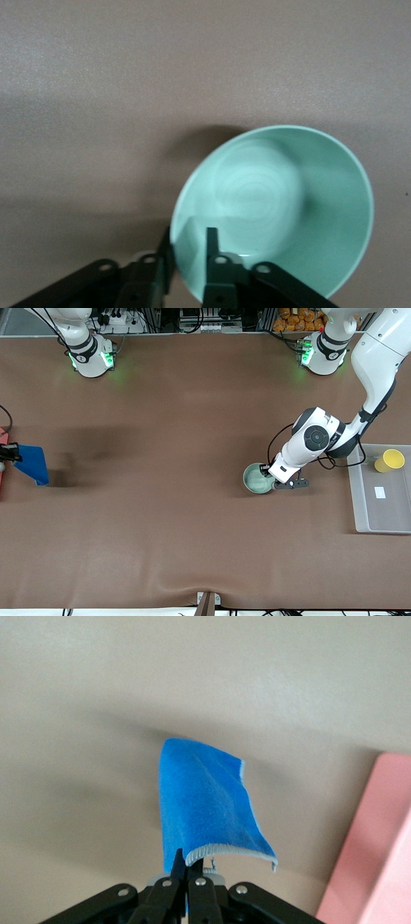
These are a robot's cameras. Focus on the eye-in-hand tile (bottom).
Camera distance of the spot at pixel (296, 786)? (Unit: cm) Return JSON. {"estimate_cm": 34.5}
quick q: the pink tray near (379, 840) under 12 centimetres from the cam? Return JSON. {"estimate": false}
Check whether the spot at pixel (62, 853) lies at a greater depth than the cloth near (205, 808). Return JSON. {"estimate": true}
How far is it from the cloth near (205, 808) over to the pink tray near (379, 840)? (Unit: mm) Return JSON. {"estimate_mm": 225}
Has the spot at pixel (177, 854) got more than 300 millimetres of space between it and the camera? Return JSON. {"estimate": false}
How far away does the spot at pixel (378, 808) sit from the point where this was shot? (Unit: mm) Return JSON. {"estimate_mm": 284}
